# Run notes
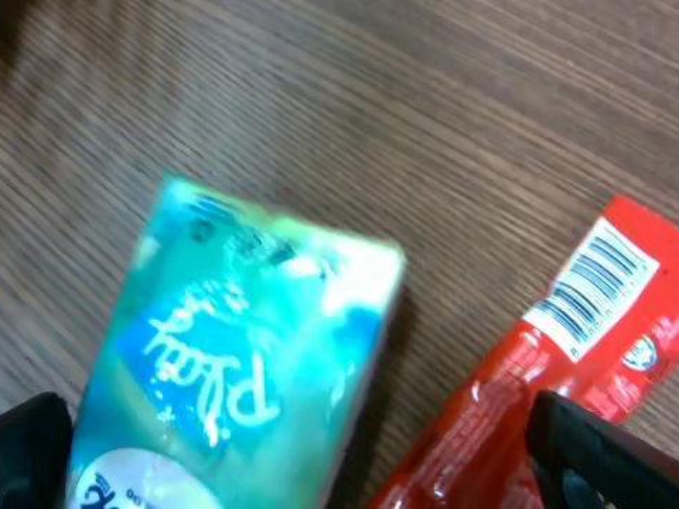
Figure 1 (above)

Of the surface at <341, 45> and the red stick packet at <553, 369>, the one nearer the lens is the red stick packet at <553, 369>.
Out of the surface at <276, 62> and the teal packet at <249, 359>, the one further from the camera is the surface at <276, 62>.
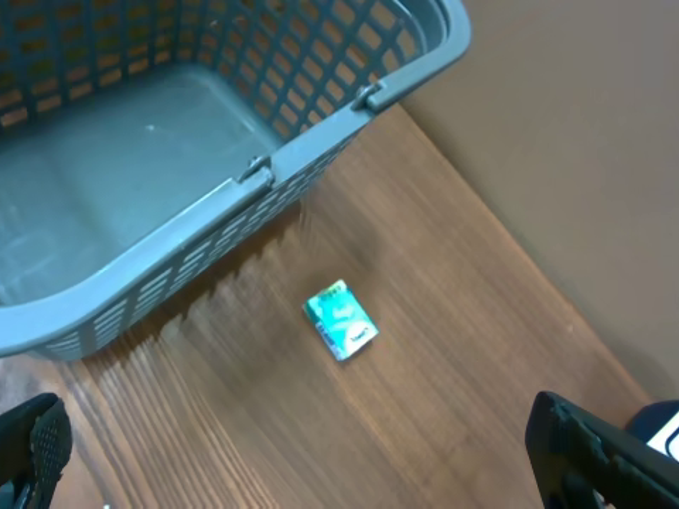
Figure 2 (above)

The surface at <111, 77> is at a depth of 487 millimeters.
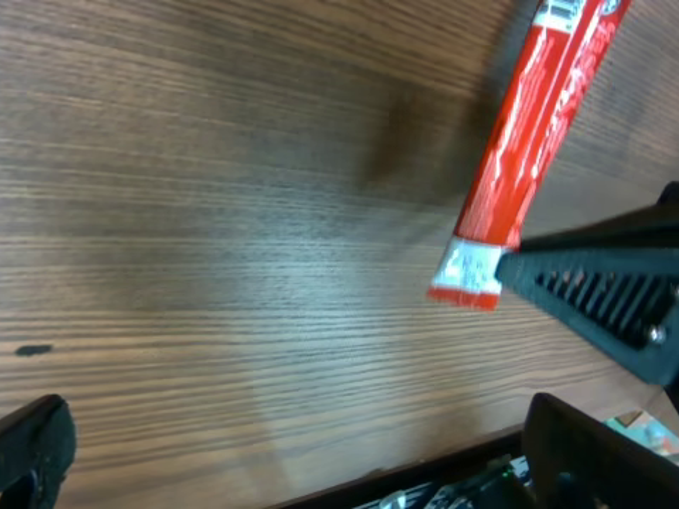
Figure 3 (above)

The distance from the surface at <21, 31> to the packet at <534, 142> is 172 millimeters.
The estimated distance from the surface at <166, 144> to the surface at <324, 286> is 114 millimeters.
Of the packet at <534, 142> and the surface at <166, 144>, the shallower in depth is the surface at <166, 144>.
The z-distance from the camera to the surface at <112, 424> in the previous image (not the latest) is 390 millimeters.
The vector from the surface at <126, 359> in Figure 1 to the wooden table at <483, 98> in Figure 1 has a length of 109 millimeters.
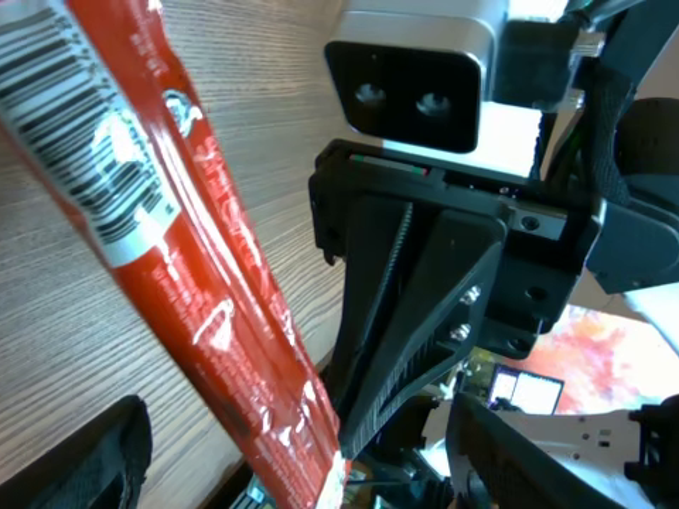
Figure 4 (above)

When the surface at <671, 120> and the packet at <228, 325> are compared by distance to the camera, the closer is the packet at <228, 325>.
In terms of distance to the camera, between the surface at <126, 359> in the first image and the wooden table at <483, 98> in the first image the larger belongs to the wooden table at <483, 98> in the first image.
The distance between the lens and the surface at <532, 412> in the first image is 98 millimeters.
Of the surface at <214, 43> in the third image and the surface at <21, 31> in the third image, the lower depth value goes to the surface at <21, 31> in the third image.
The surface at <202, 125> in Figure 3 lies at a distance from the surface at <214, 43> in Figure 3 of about 27 millimeters.
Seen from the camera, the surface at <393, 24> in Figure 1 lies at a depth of 131 millimeters.
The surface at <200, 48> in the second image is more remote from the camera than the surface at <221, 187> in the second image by 331 millimeters.
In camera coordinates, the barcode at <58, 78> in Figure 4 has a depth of 51 millimeters.
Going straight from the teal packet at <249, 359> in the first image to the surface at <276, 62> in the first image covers 87 millimeters.
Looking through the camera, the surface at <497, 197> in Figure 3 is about 190 millimeters away.
